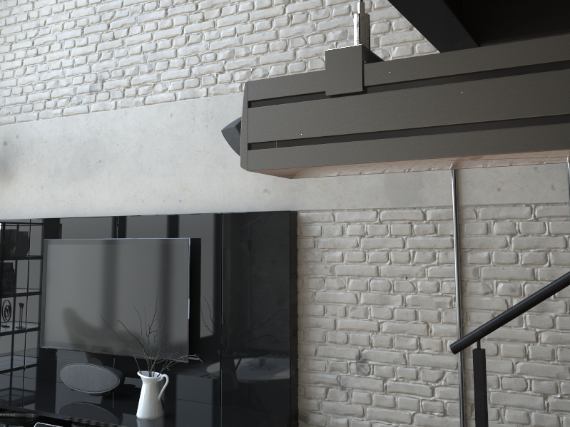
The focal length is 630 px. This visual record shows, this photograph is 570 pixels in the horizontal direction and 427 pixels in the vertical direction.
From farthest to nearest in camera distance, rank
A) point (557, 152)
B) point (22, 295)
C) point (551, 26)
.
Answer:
point (22, 295), point (551, 26), point (557, 152)

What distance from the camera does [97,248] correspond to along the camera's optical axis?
4381 millimetres

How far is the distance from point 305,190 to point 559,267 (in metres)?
1.46

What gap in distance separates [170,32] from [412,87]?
3.94 m

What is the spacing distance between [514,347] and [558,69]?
9.31ft

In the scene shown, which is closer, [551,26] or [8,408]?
[551,26]

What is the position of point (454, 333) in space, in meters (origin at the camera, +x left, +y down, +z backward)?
(-0.89, 0.63, -3.36)

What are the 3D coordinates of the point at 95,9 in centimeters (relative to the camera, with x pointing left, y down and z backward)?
(145, -156, -473)

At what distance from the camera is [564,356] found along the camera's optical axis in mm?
3105

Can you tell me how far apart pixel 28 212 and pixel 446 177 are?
3.28 meters

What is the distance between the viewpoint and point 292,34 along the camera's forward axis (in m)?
3.90

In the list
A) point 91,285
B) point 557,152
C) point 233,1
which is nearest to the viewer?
point 557,152

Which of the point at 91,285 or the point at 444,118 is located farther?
the point at 91,285

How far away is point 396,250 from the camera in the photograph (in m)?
3.53

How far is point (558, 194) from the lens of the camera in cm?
314

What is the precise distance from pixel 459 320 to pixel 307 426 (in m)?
1.12

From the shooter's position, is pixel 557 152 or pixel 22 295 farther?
pixel 22 295

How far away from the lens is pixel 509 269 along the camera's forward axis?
10.6 feet

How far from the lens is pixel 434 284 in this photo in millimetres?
3418

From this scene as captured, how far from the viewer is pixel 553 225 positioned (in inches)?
124

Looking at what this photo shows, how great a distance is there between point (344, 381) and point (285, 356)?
1.20 feet

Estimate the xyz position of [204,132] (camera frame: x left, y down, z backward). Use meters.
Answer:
(0.54, -0.54, -4.18)

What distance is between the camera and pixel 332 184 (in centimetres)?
372
